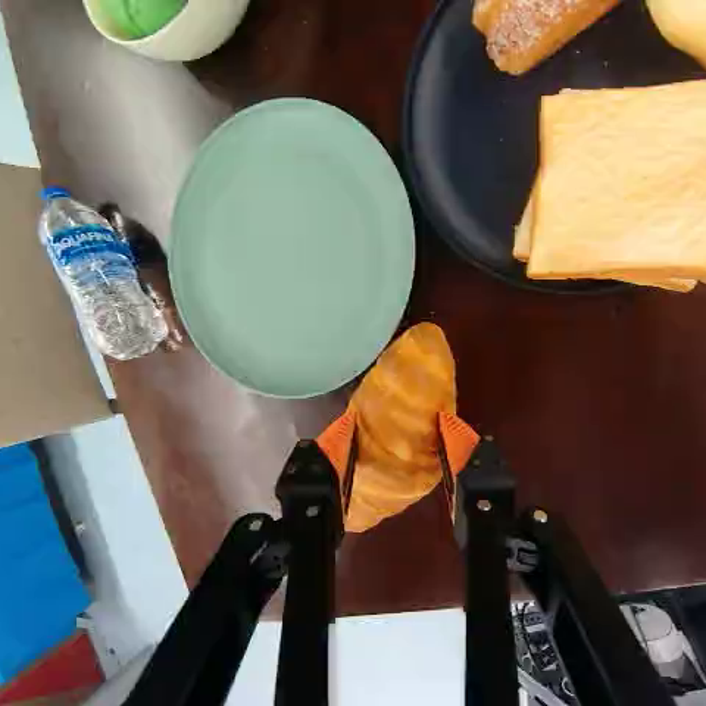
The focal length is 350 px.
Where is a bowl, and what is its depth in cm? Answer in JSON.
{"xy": [189, 27], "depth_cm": 27.4}
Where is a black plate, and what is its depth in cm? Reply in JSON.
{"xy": [484, 221], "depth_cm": 26.4}
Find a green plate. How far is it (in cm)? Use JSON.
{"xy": [291, 249], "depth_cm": 32.3}
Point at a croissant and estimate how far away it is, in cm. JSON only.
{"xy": [405, 406], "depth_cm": 18.1}
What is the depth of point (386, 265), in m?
0.292
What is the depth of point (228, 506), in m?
0.392
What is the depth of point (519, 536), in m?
0.122
